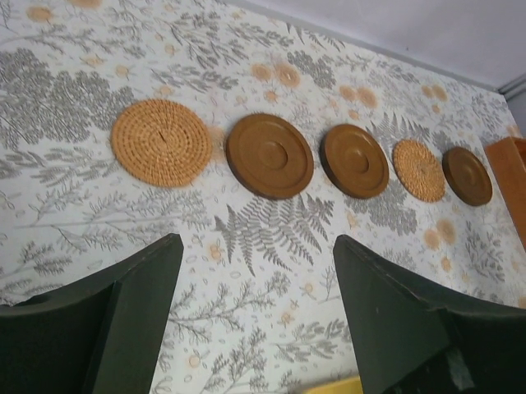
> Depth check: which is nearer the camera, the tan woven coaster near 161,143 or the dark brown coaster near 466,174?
the tan woven coaster
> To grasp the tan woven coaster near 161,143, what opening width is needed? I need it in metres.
0.095 metres
